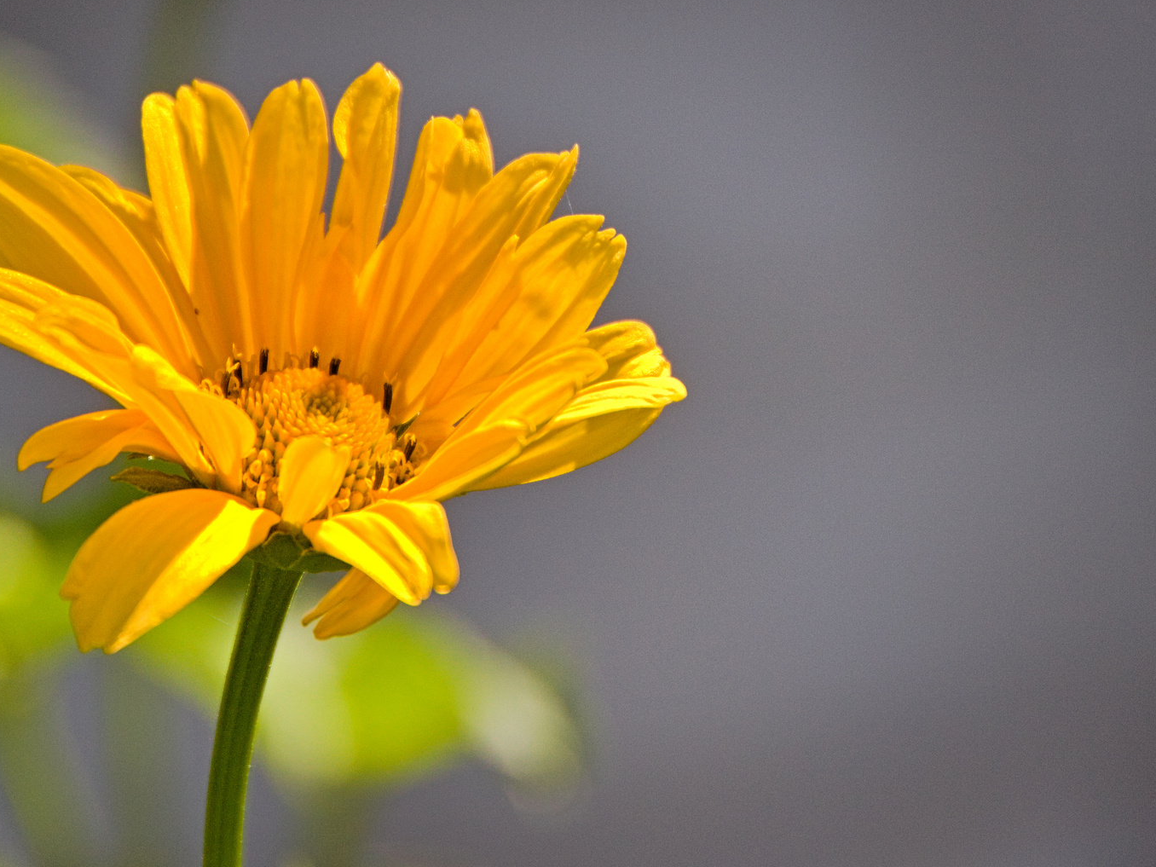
3D distance between the flower disk florets at x=321, y=419 and the yellow petal at x=281, y=205 - 20 mm
straight-line distance the spot at x=250, y=238 to the spot at x=463, y=261 - 17 mm
distance from camera to the flower disk florets - 131 mm
